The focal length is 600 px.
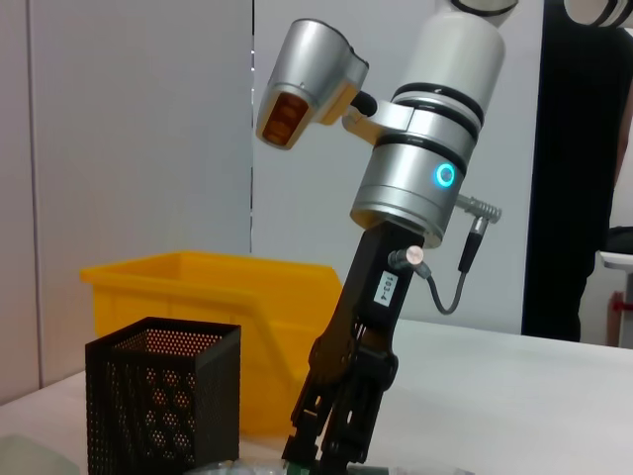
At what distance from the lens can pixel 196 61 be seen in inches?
30.17

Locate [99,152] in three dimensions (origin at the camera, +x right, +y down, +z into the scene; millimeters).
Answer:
(-216, -90, 622)

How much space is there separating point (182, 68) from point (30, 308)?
0.34 m

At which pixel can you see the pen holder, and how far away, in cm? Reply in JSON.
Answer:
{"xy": [163, 406], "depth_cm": 34.7}

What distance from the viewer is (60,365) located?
1.963 feet

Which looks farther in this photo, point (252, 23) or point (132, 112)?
point (252, 23)

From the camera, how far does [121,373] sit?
0.35 meters

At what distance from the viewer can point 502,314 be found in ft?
2.71

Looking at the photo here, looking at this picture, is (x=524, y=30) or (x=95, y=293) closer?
(x=95, y=293)

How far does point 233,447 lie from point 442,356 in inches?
14.26

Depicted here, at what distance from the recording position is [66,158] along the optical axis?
0.58 meters

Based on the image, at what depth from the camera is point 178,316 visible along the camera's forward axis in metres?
0.50

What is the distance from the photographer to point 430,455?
0.47 meters

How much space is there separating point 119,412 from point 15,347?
9.98 inches

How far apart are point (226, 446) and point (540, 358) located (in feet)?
1.49

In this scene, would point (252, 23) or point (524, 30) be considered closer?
point (524, 30)

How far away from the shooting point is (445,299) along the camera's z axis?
84.9cm

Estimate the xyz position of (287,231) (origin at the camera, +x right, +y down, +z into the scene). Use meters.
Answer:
(-0.034, -0.014, 0.919)
